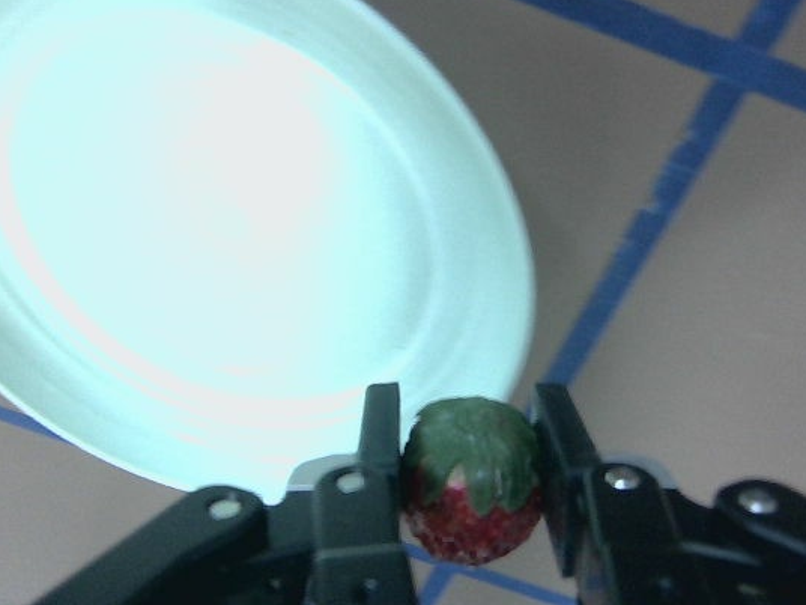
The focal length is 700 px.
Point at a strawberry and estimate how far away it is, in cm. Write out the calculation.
Position in the image: (468, 470)
Endpoints: (465, 397), (475, 564)
Size in the image = sqrt((475 - 465)**2 + (564 - 397)**2) = 167 px
Real size ~ 3.1 cm
Distance from the camera = focal length * real size / size in the image = 700 * 3.1 / 167 = 13.0 cm
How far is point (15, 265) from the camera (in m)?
0.237
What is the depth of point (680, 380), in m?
0.234
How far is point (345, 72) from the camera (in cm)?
18.2
